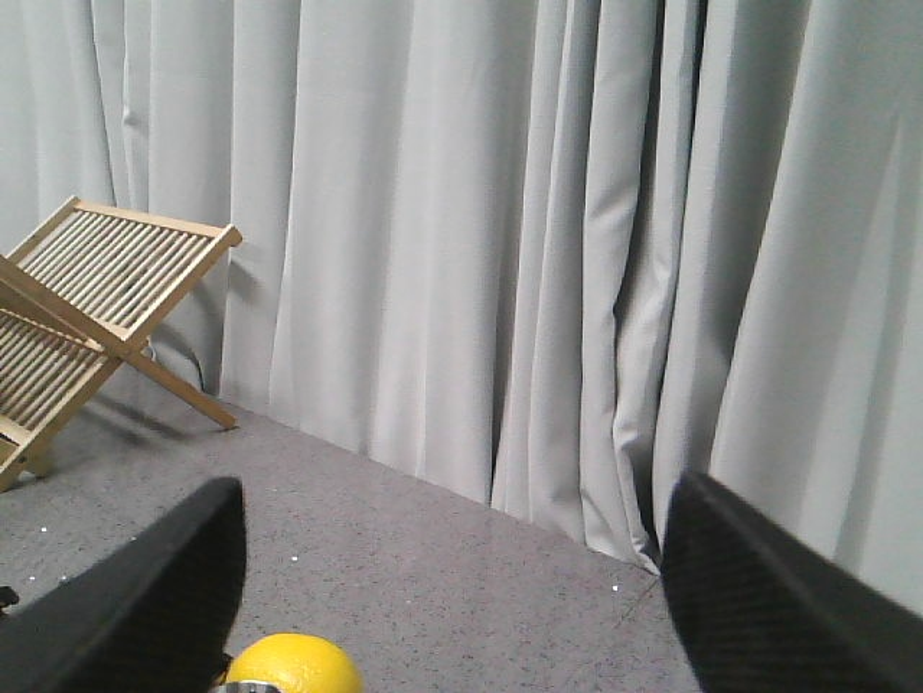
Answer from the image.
Horizontally, the lemon is offset from the gripper to the left.
To point straight at the lemon, the robot's hand shifts in its camera picture down.
The along-axis distance from the fingertips to the lemon works out to 22.9 centimetres.
